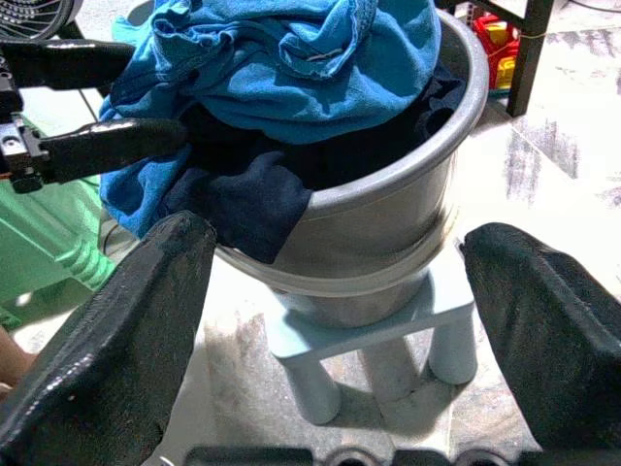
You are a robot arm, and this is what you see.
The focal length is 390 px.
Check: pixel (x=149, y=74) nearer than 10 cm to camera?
No.
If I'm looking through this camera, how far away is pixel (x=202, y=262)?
~9.3 cm.
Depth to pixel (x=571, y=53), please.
~115.7 cm.
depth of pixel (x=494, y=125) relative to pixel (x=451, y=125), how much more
~78.0 cm.
